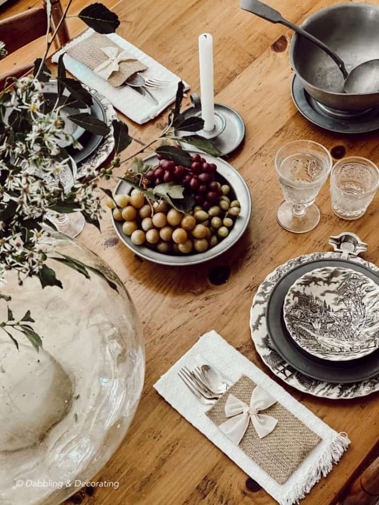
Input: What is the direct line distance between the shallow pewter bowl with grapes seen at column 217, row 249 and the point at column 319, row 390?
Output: About 0.31 m.
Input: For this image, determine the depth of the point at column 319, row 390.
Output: About 1.49 m.
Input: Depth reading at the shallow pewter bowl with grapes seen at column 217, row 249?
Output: About 1.61 m.
